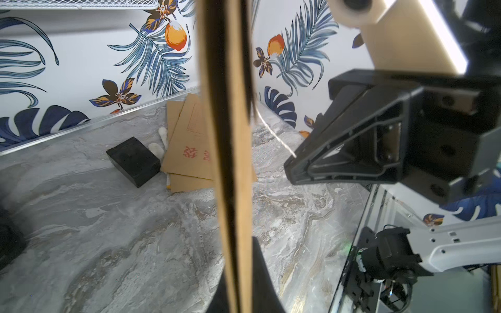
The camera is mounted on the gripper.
What distance is the black box from the camera at? Use metres.
0.410

Estimate the actual length of the black box. Use metres.
0.109

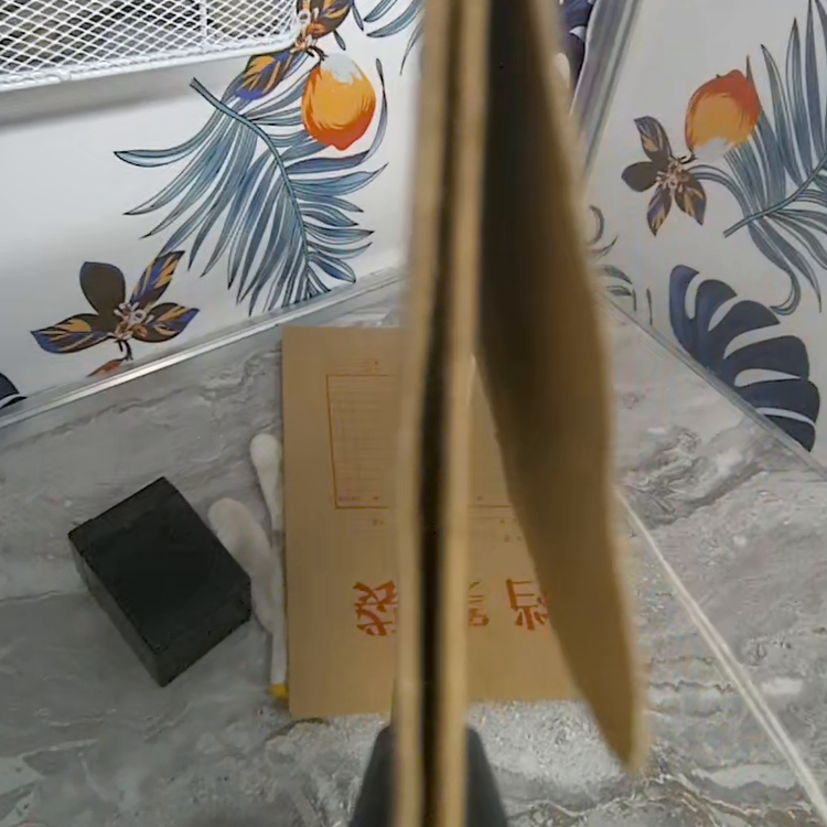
What distance is the small black box from the camera at? Use metres.
0.459

Estimate the actual length of the small black box. Use metres.
0.108

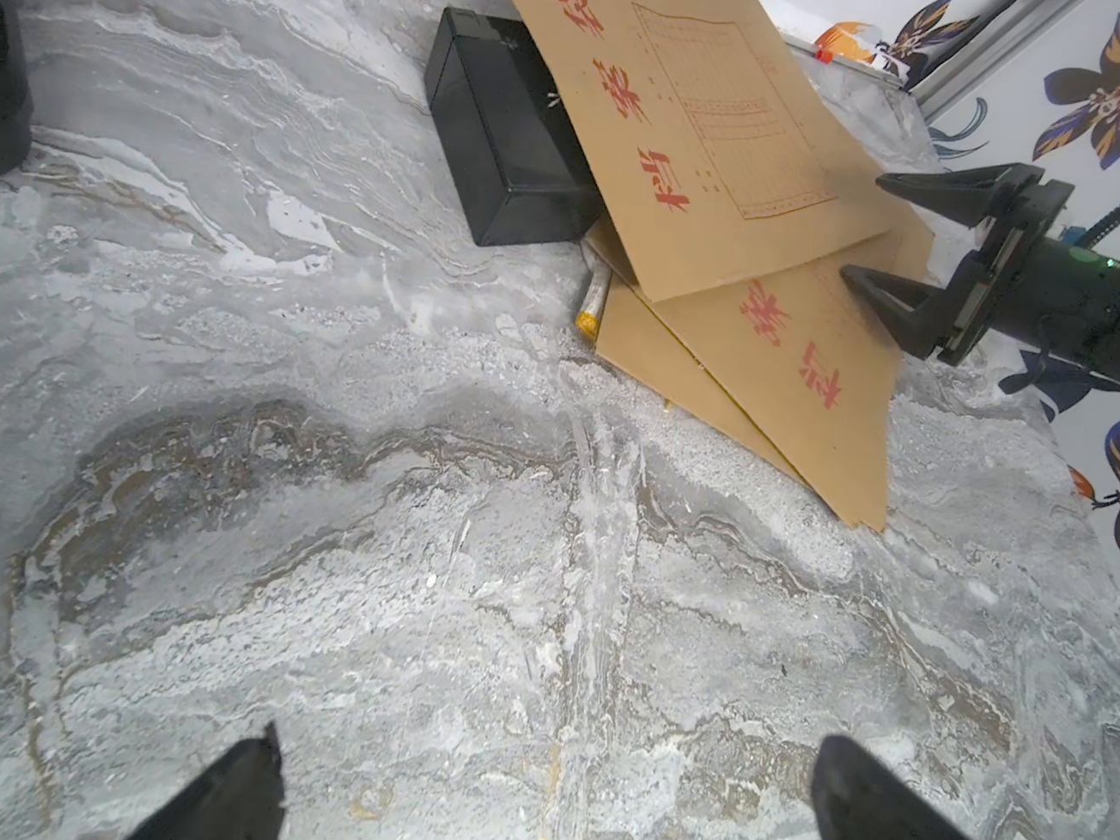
What distance is the small black box from the camera at? Use metres.
0.282

